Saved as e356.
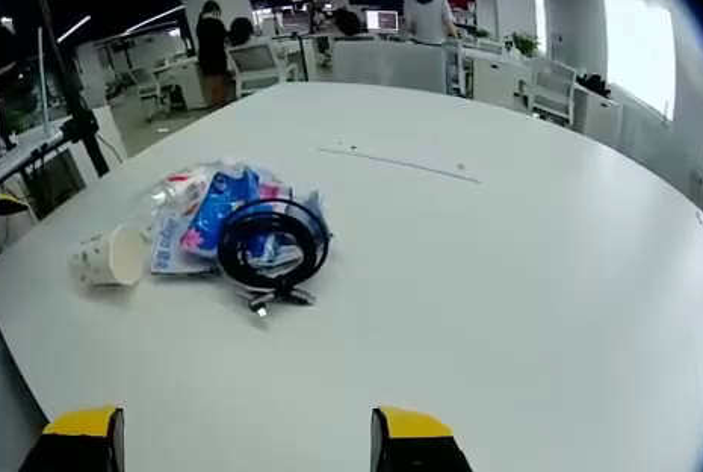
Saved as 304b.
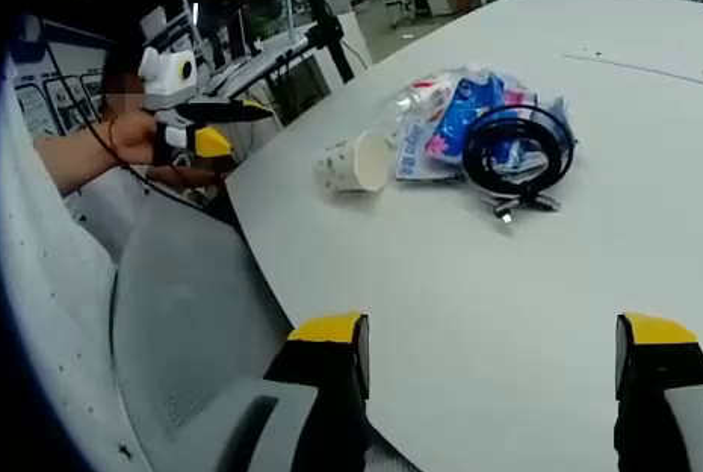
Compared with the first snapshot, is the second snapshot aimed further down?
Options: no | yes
yes

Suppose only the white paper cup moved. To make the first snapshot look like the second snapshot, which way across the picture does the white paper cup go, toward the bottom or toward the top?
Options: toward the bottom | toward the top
toward the top

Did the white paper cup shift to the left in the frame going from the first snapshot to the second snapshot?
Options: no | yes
no

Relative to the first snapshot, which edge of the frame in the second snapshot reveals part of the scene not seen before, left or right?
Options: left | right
left

